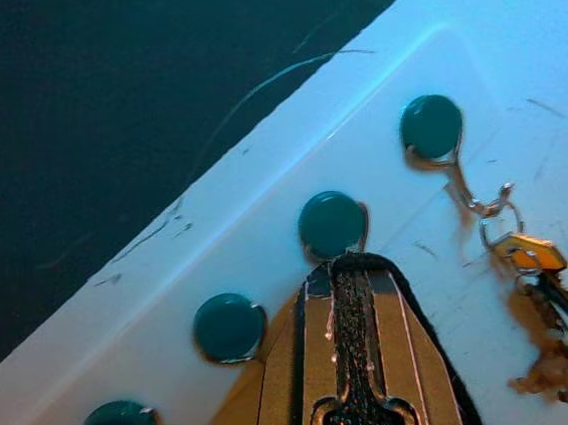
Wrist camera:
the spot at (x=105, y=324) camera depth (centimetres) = 11.8
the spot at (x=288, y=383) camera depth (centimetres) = 6.9
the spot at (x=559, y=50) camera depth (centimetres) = 13.8
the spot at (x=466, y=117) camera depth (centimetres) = 13.3
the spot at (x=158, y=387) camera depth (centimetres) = 12.3
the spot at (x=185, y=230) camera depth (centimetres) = 11.8
